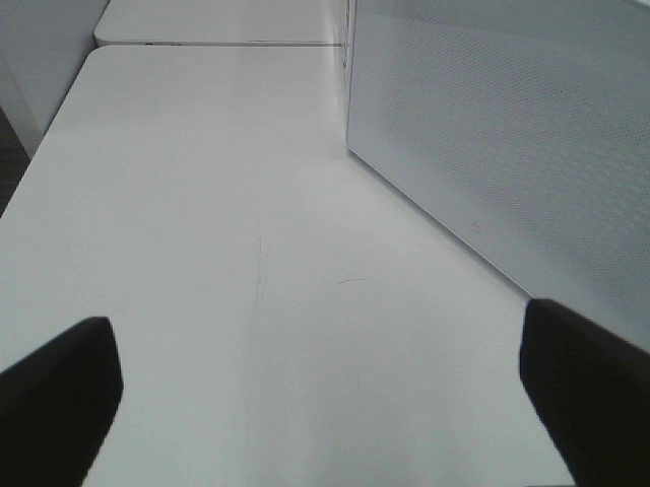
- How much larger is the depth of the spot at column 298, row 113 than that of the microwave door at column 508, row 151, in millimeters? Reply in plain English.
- The spot at column 298, row 113 sits deeper in the scene than the microwave door at column 508, row 151, by 237 millimeters.
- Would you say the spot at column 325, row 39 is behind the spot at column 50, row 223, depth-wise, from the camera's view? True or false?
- True.
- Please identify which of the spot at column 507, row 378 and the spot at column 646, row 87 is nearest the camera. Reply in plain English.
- From the camera's viewpoint, the closer of the spot at column 507, row 378 and the spot at column 646, row 87 is the spot at column 646, row 87.
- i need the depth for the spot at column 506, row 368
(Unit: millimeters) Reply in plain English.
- The spot at column 506, row 368 sits 386 millimeters from the camera.
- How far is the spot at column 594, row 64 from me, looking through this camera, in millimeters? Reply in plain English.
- Measured from the camera, the spot at column 594, row 64 is 292 millimeters away.
